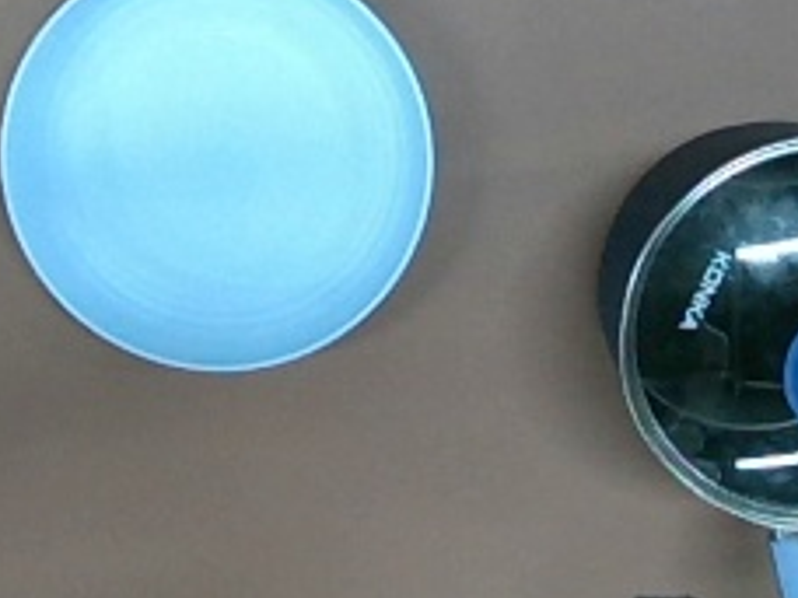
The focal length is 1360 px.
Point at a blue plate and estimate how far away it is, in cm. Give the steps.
Pixel: (218, 127)
Edges: (1, 157), (432, 157)
Apparent size = 432 − 1 = 431 px
Real size ≈ 19.9 cm
Depth = focal length × real size / apparent size = 1360 × 19.9 / 431 = 62.8 cm
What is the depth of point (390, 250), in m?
0.636
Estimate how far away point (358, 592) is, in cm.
68.3
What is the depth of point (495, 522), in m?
0.675
